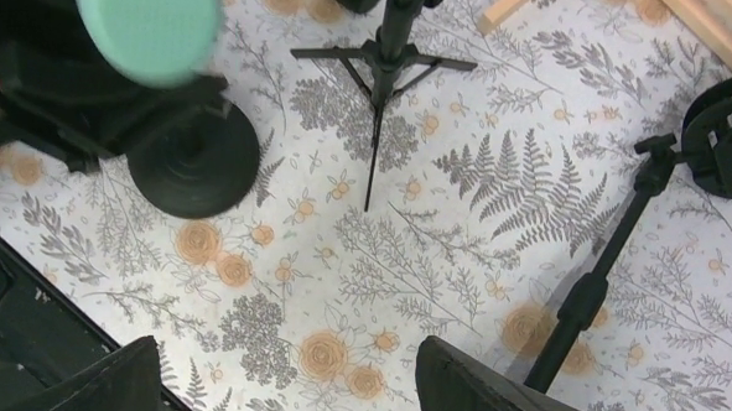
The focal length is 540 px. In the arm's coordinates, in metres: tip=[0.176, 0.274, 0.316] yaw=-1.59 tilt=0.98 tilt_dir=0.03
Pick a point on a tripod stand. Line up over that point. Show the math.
Tripod stand: pixel (388, 53)
Where the gripper would land: (323, 342)
Offset right in the image ≈ 0.051 m
Offset up in the image ≈ 0.195 m
Image right, in the arm's axes = (cos(yaw), sin(yaw)) = (cos(-1.59), sin(-1.59)) = (-0.019, -1.000)
Image up, in the arm's axes = (-sin(yaw), cos(yaw)) = (1.000, -0.019)
Move = offset right · image right + offset up · image up = 0.051 · (-0.019, -1.000) + 0.195 · (1.000, -0.019) = (0.194, -0.055) m
Goal = tip + move = (0.176, 0.274) + (0.194, -0.055) = (0.370, 0.219) m
Length of the move = √(0.194² + (-0.055)²) = 0.202 m
Already lined up (within 0.02 m)? 0.202 ≥ 0.02, so no
